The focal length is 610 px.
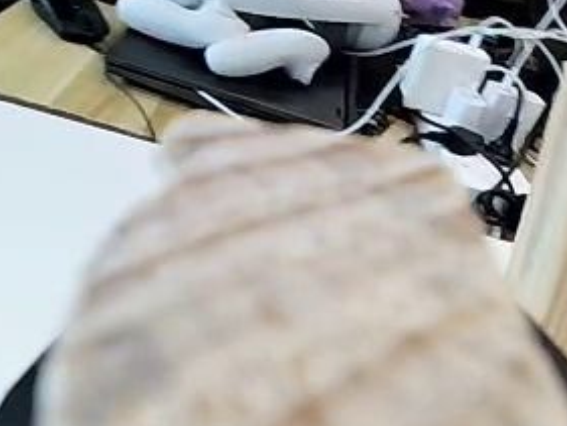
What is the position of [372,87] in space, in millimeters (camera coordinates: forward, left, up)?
(691, -101, 144)

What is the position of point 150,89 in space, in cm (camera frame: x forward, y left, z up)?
(59.3, 12.8, 11.9)

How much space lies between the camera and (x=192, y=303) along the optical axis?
73 millimetres

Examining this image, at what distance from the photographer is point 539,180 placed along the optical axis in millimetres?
208

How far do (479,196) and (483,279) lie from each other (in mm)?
515

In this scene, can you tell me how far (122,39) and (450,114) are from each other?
13.85 inches

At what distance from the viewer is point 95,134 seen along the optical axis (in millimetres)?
503

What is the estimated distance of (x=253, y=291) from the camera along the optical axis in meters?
0.075

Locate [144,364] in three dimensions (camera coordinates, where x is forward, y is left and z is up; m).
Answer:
(0.067, 0.015, -0.016)

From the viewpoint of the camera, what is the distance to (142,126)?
21.39 inches

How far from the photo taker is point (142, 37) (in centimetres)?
63.5

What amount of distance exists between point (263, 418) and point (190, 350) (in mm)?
12

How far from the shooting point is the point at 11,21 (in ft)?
2.087

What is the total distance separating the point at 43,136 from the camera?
481mm

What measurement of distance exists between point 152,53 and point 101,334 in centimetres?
58.0

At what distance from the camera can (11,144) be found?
0.464m

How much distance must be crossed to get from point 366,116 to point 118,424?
0.594 meters

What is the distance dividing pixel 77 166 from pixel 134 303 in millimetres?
415
